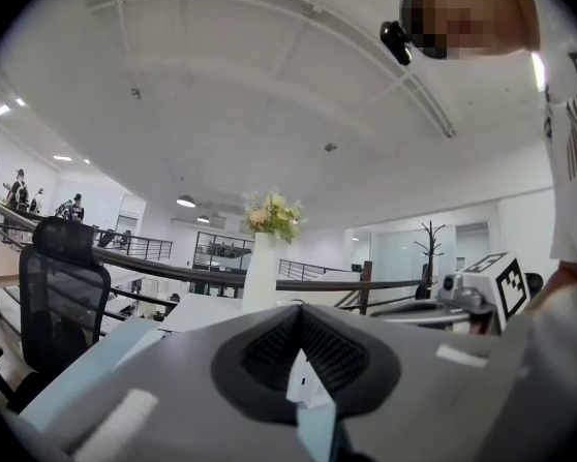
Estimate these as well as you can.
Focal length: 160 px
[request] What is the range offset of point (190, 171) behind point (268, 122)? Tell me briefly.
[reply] Around 1.30 metres deeper.
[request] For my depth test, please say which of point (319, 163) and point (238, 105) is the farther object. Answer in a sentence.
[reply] Point (319, 163) is further.
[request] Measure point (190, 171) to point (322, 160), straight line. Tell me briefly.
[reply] Looks like 3.56 metres.
